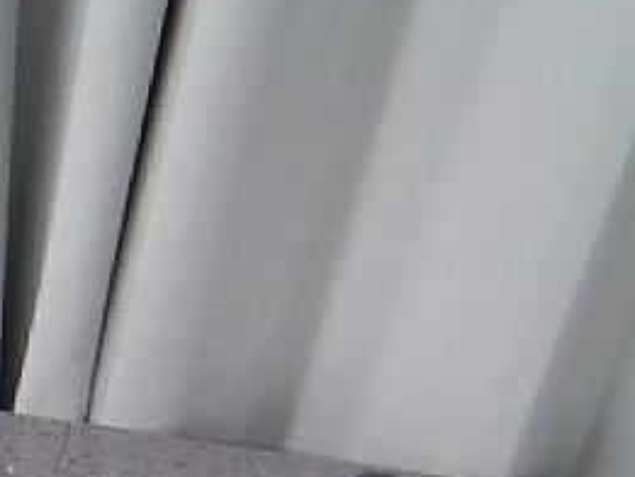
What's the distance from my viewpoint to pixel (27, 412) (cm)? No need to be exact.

approx. 66 cm

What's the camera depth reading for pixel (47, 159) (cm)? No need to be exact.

approx. 61 cm

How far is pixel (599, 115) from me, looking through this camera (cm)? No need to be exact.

approx. 60 cm

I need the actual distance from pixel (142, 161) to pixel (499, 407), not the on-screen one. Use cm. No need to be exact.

approx. 24 cm

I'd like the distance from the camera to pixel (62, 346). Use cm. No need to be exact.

approx. 64 cm

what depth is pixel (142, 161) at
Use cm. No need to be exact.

approx. 60 cm

